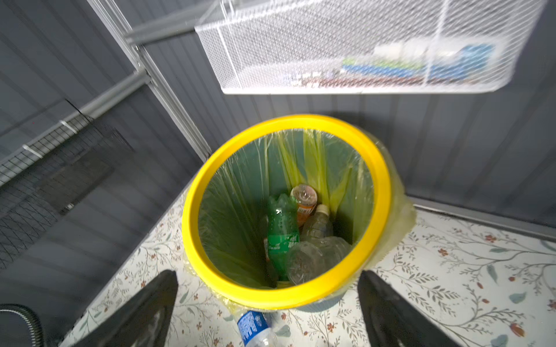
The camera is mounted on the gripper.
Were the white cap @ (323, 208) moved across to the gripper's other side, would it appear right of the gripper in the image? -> No
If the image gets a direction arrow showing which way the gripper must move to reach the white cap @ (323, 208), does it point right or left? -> Right
